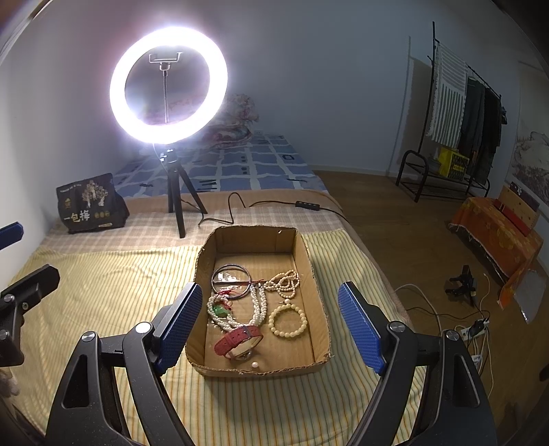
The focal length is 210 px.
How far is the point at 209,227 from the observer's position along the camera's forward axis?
50.0 cm

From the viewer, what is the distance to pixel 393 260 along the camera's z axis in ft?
3.003

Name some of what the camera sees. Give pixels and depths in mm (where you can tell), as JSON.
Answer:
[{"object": "cream bead bracelet", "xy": [287, 321]}, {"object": "cardboard box", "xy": [312, 285], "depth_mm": 302}, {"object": "red watch", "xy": [240, 340], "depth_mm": 219}, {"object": "loose pearl", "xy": [255, 365], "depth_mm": 236}, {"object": "green pendant", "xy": [221, 312], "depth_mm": 305}, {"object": "smaller bead string", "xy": [284, 283]}]

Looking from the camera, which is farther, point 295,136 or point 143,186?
point 295,136

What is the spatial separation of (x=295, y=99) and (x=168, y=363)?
1.770 meters

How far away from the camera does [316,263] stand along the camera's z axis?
1.343ft

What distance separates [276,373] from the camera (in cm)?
19.6

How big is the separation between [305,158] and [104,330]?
1807mm

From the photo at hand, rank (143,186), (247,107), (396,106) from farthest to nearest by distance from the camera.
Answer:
(396,106) > (247,107) > (143,186)

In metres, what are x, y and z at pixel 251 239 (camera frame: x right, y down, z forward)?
(-0.036, 0.022, 0.409)

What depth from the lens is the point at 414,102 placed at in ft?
4.663

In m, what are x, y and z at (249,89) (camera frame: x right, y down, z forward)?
(-0.156, -1.068, 1.367)

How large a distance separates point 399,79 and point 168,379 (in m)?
2.336

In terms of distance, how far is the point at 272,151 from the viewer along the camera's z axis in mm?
1133

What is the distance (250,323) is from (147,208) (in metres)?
0.487

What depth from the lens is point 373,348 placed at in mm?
67

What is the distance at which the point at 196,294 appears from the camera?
0.107 meters

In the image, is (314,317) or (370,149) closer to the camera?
(314,317)
